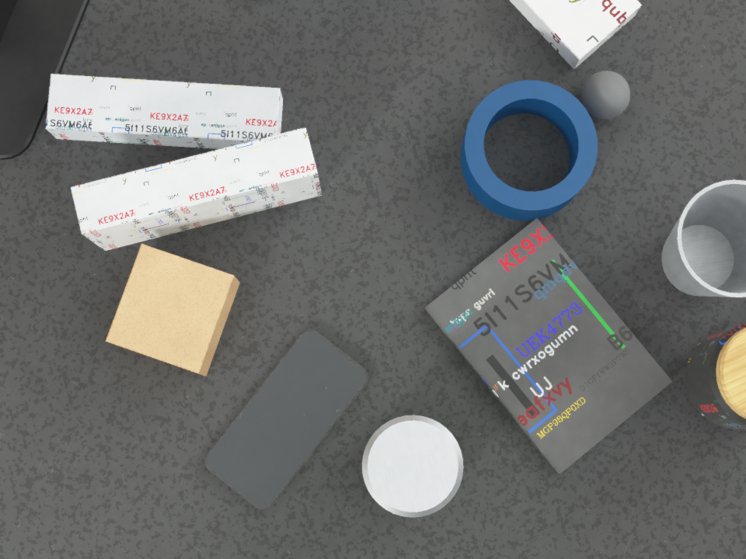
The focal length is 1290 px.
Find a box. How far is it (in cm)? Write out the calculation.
Pixel: (197, 190)
Edges: (79, 221), (314, 161)
Span in pixels = √((314 − 79)² + (221 − 161)²) = 243 px
True span ≈ 18.4 cm
Distance from the camera = focal length × true span / span in pixels = 1290 × 18.4 / 243 = 97.7 cm
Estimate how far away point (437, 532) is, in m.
1.041
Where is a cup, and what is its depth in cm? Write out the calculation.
Pixel: (709, 243)
Edges: (703, 189), (703, 296)
Span in pixels = 296 − 189 = 107 px
True span ≈ 8.2 cm
Distance from the camera = focal length × true span / span in pixels = 1290 × 8.2 / 107 = 98.9 cm
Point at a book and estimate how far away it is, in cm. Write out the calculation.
Pixel: (548, 345)
Edges: (481, 263), (615, 427)
Span in pixels = √((615 − 481)² + (427 − 263)²) = 212 px
True span ≈ 17.1 cm
Distance from the camera = focal length × true span / span in pixels = 1290 × 17.1 / 212 = 104.1 cm
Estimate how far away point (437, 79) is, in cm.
108.7
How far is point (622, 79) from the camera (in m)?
1.053
